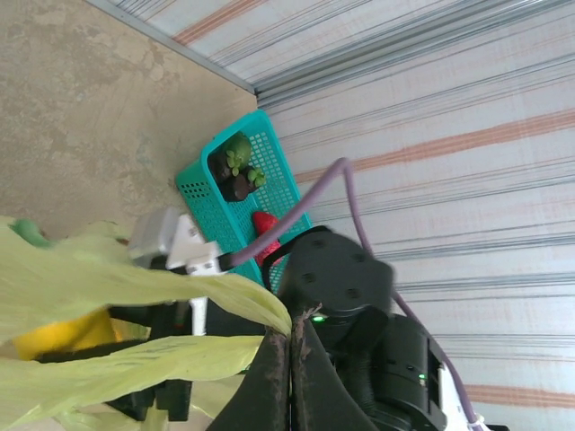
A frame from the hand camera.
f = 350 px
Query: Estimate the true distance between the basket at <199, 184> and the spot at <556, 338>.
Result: 0.728 metres
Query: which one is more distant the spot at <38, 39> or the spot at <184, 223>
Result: The spot at <38, 39>
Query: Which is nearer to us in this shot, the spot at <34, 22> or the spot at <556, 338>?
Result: The spot at <34, 22>
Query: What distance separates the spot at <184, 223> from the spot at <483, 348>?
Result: 0.742 metres
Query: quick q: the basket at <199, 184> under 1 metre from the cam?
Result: Yes
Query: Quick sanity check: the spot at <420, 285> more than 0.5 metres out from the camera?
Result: Yes
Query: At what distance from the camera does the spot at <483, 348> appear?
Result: 0.721 metres
